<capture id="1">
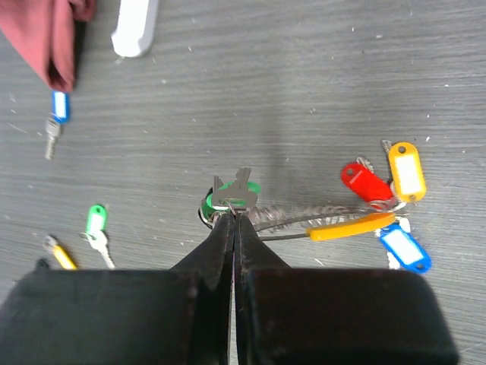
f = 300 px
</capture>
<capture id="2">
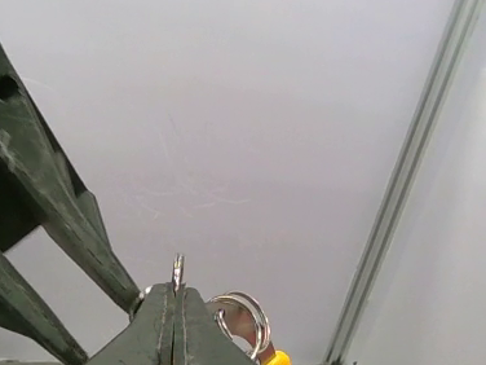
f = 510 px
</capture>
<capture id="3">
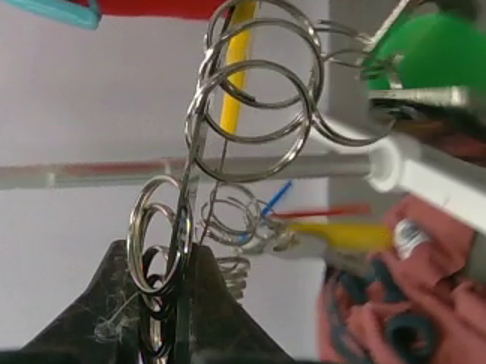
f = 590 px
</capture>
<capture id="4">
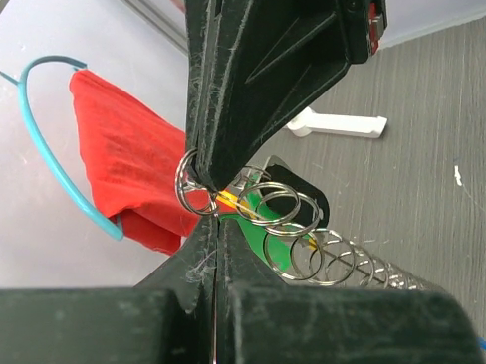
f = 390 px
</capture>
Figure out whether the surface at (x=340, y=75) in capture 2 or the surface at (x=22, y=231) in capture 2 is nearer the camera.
the surface at (x=22, y=231) in capture 2

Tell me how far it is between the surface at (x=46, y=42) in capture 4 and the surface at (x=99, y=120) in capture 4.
approx. 0.330m

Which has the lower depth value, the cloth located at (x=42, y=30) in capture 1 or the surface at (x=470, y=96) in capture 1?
the surface at (x=470, y=96) in capture 1

